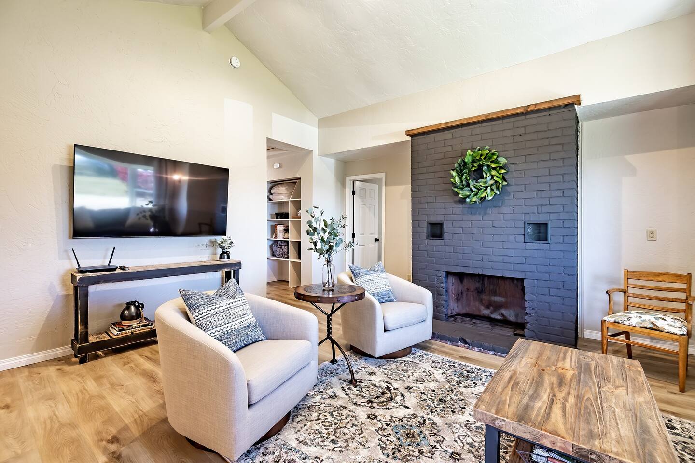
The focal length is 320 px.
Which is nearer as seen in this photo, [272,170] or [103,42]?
[103,42]

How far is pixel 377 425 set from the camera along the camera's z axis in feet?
6.02

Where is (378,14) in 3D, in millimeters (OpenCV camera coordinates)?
(326, -2279, 3338)

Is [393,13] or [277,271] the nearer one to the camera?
[393,13]

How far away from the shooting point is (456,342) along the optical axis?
3119 millimetres

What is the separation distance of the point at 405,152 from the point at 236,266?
3096 mm

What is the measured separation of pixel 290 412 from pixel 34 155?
3.00 m

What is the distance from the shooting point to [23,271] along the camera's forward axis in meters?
2.67

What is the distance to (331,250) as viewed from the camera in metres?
2.48

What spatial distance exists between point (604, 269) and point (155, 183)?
4726 millimetres

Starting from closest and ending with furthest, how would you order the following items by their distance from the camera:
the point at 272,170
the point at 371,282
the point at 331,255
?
the point at 331,255 → the point at 371,282 → the point at 272,170

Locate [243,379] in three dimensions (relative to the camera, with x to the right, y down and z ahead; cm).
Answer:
(-48, 68, 147)

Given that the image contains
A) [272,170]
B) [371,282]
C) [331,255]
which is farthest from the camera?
[272,170]

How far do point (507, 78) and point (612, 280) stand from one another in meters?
2.38

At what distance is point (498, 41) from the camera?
3.23 m

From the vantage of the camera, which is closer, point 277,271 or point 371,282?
point 371,282

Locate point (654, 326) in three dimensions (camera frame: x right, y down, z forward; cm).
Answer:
(228, 71, 236)

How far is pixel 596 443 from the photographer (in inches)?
41.6

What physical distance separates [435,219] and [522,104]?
1512 millimetres

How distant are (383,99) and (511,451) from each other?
4127 millimetres

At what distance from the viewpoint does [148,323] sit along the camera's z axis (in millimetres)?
3111

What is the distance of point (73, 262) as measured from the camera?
292 cm

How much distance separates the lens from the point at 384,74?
159 inches
